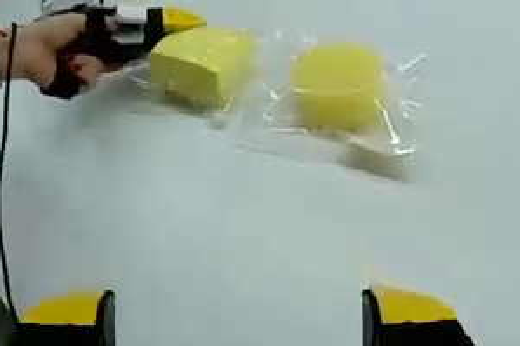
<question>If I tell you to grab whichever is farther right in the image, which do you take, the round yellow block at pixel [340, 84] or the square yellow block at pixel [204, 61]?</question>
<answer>The round yellow block</answer>
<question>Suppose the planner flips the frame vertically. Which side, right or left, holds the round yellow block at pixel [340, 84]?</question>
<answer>Right</answer>
